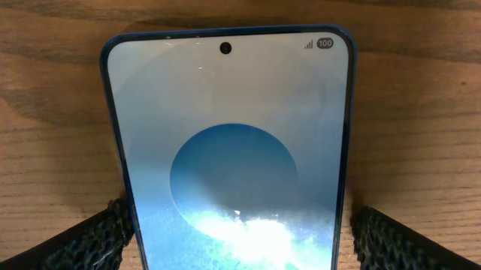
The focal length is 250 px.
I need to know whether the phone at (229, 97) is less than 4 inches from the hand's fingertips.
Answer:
Yes.
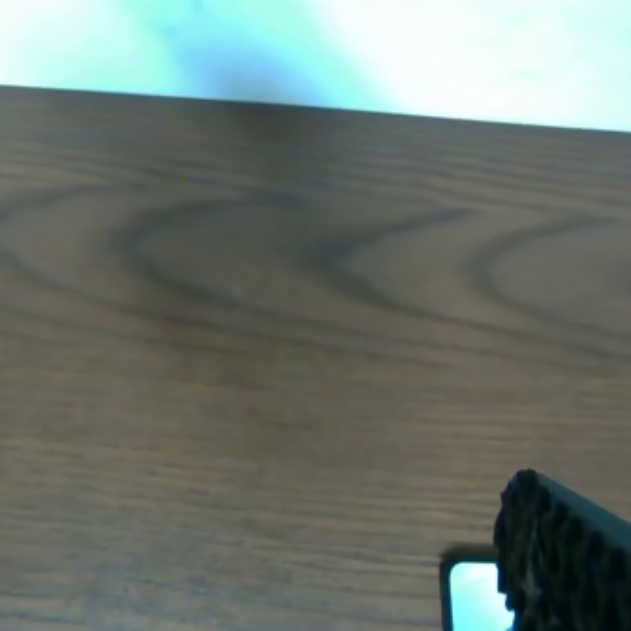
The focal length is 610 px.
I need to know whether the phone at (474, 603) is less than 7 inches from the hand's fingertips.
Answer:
No.
